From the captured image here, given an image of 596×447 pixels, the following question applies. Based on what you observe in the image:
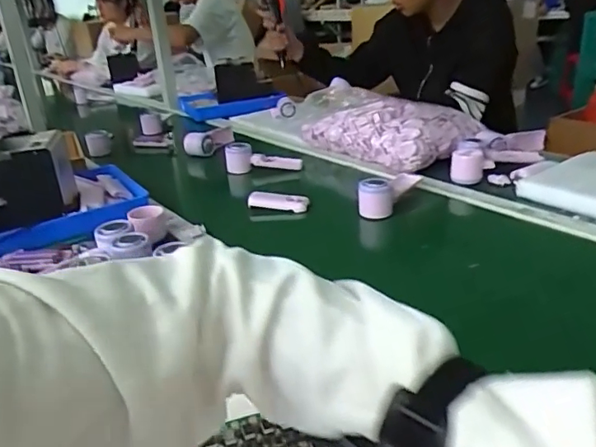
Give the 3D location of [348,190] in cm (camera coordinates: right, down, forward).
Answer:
(11.7, -7.8, 122.1)

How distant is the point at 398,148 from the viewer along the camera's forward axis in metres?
1.033

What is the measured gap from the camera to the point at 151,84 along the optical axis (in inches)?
76.36

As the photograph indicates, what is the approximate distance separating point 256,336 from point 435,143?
2.751 feet

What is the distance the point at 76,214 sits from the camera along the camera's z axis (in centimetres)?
84.8

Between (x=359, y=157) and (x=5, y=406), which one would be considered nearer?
(x=5, y=406)

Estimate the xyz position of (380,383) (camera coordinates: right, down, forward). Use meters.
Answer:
(0.042, 0.081, 0.266)

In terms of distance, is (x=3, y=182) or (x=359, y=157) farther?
(x=359, y=157)

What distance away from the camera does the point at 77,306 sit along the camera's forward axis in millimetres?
261

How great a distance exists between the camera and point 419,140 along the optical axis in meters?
1.025

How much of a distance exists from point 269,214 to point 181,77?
1171 mm

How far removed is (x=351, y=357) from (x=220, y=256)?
0.100 metres

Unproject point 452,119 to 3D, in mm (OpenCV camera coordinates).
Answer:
(320, -215, 1095)

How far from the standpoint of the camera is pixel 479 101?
147.6cm

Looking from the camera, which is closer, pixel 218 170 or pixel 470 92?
pixel 218 170

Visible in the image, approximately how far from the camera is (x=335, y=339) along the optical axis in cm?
27.8

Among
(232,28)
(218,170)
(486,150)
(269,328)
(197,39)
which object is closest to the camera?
(269,328)

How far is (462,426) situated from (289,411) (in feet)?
0.339

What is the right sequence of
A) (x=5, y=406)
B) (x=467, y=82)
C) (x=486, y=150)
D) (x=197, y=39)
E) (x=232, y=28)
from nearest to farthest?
(x=5, y=406) < (x=486, y=150) < (x=467, y=82) < (x=197, y=39) < (x=232, y=28)

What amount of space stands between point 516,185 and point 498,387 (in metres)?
0.742

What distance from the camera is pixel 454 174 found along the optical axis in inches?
38.87

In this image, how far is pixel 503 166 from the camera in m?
1.025

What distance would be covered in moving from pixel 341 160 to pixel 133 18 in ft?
3.844
